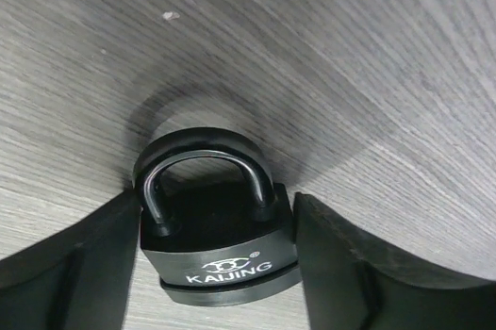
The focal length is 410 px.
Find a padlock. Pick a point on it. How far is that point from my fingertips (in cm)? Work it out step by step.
Where the fingertips would meet: pixel (213, 199), depth ≈ 14.9 cm
Padlock: pixel (215, 228), depth ≈ 13.6 cm
Forward = object depth - fingertip depth = 13.6 - 14.9 = -1.3 cm
Right of the fingertips ≈ 0.1 cm
Down from the fingertips ≈ 0.8 cm
Distance = √(forward² + right² + down²) = √((-1.3)² + 0.1² + 0.8²) = 1.5 cm
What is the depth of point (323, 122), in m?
0.128
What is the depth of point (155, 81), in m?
0.107
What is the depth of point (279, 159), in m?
0.141
